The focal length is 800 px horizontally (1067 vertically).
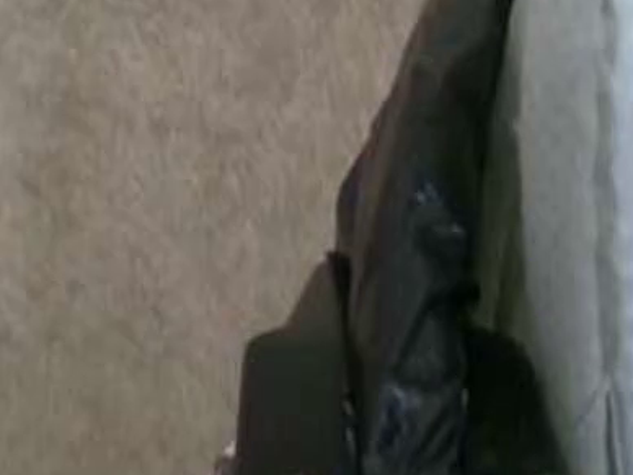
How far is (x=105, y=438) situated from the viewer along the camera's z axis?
38.1 centimetres

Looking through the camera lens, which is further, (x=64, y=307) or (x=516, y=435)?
(x=64, y=307)

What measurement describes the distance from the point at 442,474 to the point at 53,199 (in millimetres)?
373

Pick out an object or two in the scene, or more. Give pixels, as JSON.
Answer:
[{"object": "black liner", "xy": [408, 227]}]

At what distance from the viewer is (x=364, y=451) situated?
0.314ft

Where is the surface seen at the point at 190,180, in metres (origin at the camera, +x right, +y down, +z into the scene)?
(-0.072, -0.024, 0.457)

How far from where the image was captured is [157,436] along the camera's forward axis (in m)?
0.388

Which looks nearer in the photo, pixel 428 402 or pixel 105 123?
pixel 428 402

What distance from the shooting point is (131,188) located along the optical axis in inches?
17.54

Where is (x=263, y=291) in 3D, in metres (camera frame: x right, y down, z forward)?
(-0.029, 0.023, 0.438)

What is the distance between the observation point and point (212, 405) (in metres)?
0.402

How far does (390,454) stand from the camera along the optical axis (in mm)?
94

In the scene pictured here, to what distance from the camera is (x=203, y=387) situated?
0.405 metres

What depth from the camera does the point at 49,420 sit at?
1.241 feet

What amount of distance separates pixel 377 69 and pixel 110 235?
20.0 cm

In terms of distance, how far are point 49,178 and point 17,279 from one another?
5.1 cm

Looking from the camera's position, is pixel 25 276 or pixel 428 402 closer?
pixel 428 402

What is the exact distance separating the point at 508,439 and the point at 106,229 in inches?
14.18
